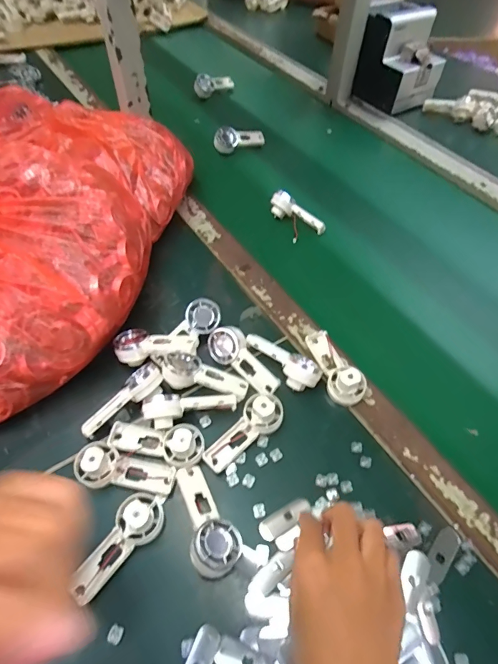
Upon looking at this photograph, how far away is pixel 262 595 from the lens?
0.335 m

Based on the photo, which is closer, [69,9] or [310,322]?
[310,322]

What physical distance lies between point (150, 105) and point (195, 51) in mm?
630

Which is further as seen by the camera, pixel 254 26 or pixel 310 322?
pixel 254 26

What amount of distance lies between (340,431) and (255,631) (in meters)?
0.190

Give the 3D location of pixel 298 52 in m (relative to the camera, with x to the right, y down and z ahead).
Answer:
(0.161, -0.904, 1.320)

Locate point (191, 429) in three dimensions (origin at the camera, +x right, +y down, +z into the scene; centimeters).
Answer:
(-5.7, 9.6, 40.2)

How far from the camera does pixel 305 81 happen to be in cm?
89.7

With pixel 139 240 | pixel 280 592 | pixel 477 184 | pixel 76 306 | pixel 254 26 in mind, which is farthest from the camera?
pixel 254 26

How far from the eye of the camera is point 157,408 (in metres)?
0.395

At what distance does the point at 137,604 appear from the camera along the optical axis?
0.362 metres

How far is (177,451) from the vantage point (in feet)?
1.246

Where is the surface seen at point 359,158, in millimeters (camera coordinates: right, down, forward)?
(224, -351, 825)

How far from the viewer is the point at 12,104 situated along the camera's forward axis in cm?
67.8

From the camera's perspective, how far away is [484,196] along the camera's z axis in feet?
2.188

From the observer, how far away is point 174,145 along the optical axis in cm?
59.8

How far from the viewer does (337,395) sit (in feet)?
1.425

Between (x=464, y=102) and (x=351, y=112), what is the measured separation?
206 mm

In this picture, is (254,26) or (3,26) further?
(254,26)

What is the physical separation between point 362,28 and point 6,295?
0.759 metres

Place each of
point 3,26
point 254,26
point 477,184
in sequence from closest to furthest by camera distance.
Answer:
1. point 477,184
2. point 3,26
3. point 254,26

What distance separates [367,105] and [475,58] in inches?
61.61

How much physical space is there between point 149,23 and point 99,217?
2.996 ft
